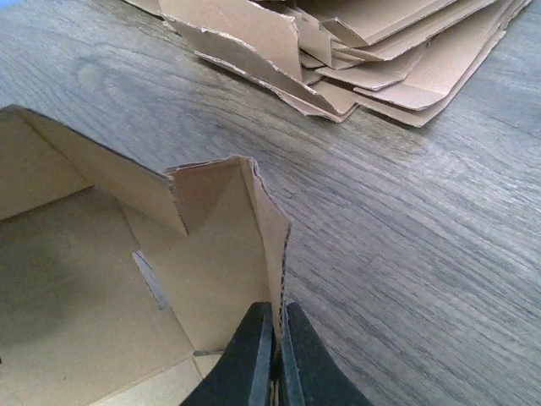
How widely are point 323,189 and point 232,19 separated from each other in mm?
166

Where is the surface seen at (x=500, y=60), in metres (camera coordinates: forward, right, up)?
(0.305, 0.217, 0.133)

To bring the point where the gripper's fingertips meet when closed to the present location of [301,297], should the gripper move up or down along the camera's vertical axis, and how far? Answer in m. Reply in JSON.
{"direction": "down", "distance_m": 0.023}

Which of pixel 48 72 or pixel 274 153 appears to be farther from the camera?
pixel 48 72

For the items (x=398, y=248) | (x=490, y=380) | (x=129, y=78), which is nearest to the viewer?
(x=490, y=380)

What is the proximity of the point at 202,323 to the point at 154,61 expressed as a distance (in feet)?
1.057

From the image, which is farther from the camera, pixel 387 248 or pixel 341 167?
pixel 341 167

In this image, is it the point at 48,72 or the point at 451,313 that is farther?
the point at 48,72

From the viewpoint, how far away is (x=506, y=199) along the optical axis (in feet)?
0.735

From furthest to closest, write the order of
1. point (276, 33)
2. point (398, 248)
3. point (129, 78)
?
point (129, 78)
point (276, 33)
point (398, 248)

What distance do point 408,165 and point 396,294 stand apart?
10.2 cm

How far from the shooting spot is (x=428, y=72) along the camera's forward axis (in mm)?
291

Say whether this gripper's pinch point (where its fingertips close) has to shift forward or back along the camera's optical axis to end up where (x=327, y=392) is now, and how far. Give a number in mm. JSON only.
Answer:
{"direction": "back", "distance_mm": 42}

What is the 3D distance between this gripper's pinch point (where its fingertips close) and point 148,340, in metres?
0.050

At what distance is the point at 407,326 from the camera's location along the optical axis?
0.185m

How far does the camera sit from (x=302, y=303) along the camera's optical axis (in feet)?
0.648

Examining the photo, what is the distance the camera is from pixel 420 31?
286 millimetres

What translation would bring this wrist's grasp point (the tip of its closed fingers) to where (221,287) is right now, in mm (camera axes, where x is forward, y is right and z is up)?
(15, -17, 6)

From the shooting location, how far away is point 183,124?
29.2 centimetres

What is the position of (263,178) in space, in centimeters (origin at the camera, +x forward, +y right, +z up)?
(25.2, -0.4, 1.8)

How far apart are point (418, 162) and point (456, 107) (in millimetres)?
73

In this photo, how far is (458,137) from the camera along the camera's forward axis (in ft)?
0.847

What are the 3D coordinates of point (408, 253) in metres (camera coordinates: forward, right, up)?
(0.209, 0.089, -0.032)

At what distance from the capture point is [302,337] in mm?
71

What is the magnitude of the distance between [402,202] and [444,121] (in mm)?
92

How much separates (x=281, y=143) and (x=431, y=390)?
0.630 ft

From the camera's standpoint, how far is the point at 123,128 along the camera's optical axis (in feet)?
0.971
